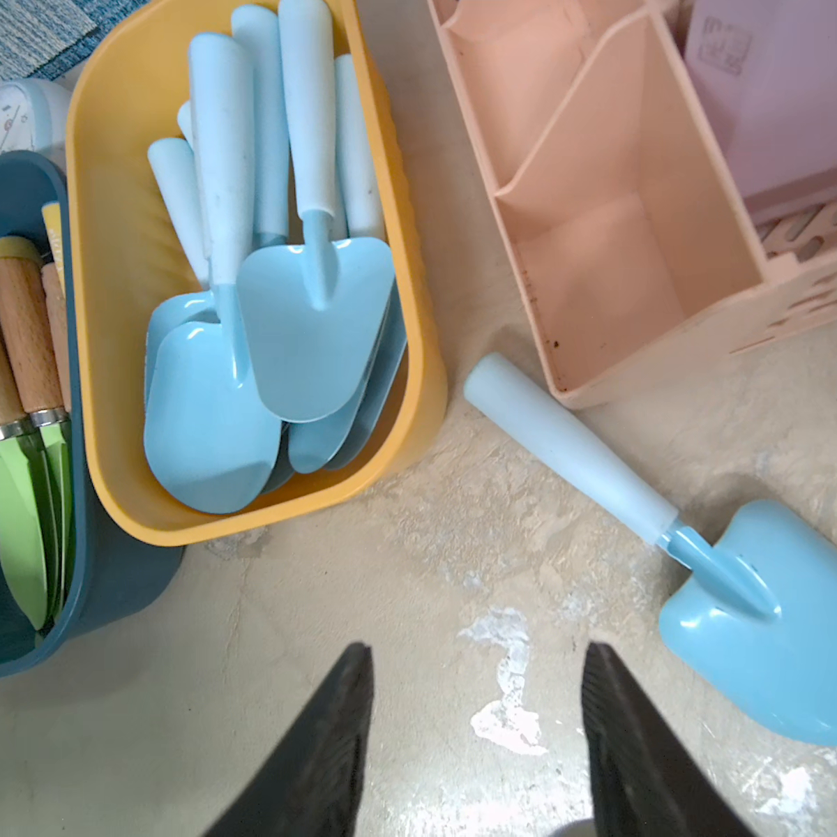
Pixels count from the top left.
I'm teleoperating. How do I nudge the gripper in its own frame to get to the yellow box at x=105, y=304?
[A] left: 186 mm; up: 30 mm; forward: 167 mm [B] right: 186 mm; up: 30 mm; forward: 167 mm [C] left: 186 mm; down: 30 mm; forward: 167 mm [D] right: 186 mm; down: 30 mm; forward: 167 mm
A
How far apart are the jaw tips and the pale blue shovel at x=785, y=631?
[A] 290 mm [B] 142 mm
B
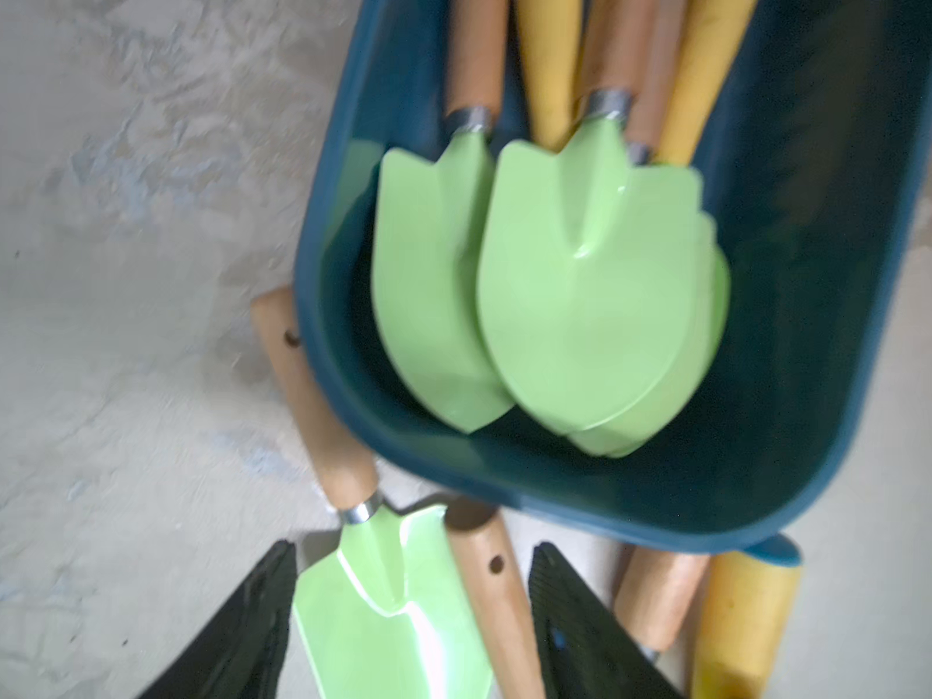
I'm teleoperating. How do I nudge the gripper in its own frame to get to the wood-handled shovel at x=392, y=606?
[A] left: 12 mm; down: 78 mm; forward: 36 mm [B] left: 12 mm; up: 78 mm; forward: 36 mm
A
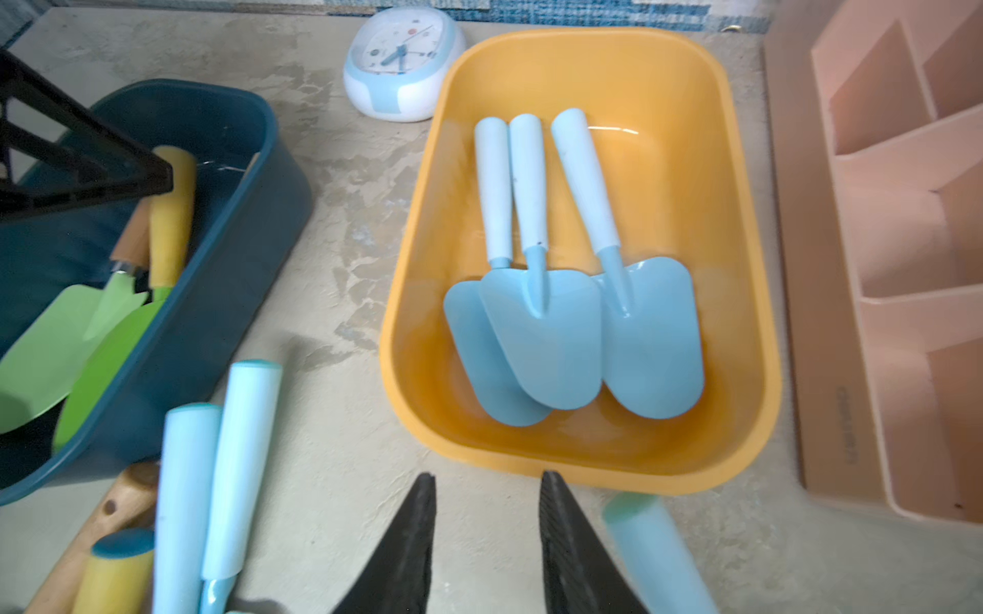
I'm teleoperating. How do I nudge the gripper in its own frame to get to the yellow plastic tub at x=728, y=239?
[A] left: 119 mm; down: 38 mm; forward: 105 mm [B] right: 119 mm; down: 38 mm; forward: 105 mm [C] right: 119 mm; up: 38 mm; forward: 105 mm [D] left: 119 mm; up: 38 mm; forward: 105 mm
C
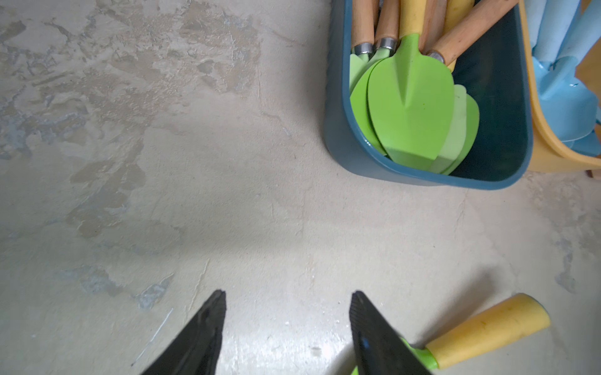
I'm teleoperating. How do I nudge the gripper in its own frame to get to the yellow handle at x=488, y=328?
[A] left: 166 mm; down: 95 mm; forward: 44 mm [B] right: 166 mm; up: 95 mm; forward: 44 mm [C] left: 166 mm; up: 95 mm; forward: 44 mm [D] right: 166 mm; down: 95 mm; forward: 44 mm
D
